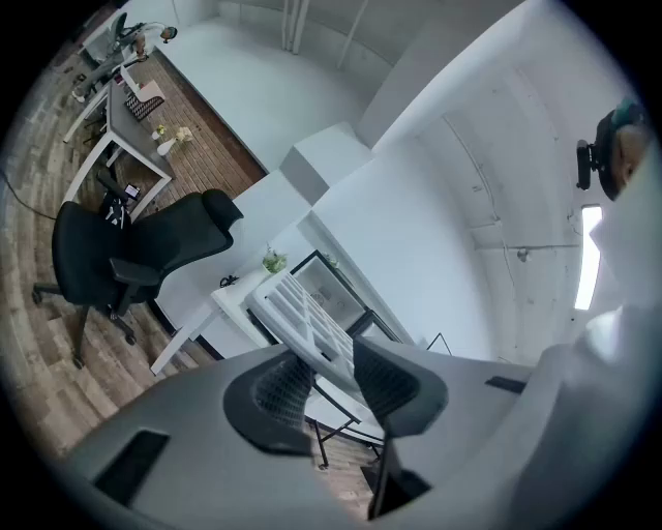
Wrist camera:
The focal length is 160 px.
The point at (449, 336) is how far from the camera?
142.2 cm

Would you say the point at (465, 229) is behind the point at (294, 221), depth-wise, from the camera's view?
Yes

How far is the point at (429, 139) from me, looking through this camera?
114.6 cm

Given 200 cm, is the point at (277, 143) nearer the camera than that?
Yes

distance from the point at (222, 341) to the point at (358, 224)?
141.4 cm

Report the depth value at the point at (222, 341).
101.0 cm

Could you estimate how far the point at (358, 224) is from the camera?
116.9 cm

